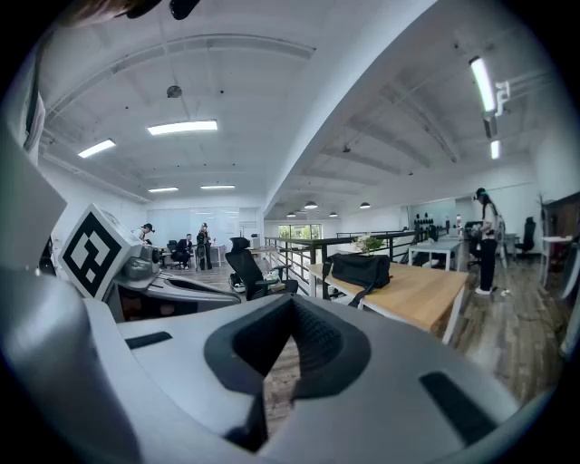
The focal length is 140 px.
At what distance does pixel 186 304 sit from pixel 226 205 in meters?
5.881

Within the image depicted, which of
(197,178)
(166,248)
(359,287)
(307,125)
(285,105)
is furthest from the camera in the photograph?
(197,178)

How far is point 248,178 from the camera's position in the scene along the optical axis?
5.324 metres

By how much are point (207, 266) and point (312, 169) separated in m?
5.271

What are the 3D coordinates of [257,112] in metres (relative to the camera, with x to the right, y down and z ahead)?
(-0.733, -2.516, 2.404)

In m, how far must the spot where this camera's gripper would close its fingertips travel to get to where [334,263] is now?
0.947

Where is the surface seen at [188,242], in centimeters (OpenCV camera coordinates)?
(-374.0, 50.7, 429.5)

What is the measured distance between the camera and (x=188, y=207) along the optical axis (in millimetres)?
4772

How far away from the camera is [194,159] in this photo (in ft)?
12.538

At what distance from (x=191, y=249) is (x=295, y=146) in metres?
4.934

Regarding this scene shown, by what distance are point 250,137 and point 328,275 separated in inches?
151.10

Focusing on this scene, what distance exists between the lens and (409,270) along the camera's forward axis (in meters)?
0.884

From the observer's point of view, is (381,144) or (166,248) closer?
(381,144)

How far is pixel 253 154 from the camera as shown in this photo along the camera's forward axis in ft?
13.269

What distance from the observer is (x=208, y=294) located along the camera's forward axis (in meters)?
0.126

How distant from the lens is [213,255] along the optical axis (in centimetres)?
461.7

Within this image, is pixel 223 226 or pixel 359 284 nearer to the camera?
pixel 359 284

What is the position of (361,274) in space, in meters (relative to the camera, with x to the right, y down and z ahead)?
(0.425, 0.279, 0.761)

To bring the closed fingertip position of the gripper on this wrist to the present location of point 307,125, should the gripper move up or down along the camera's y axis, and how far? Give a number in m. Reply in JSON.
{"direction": "up", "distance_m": 1.317}

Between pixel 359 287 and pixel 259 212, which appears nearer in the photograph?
pixel 359 287

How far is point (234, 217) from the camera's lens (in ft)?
17.608

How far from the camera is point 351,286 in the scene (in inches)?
30.69

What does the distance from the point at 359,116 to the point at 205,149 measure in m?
4.288

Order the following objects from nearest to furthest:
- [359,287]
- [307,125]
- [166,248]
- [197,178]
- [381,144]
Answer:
[359,287] → [307,125] → [381,144] → [166,248] → [197,178]

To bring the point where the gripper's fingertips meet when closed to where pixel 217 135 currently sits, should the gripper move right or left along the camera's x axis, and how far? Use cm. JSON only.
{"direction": "left", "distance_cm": 192.9}

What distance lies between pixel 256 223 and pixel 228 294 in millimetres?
5680

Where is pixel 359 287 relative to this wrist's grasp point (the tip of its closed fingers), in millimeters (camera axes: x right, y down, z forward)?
(416, 305, 633)
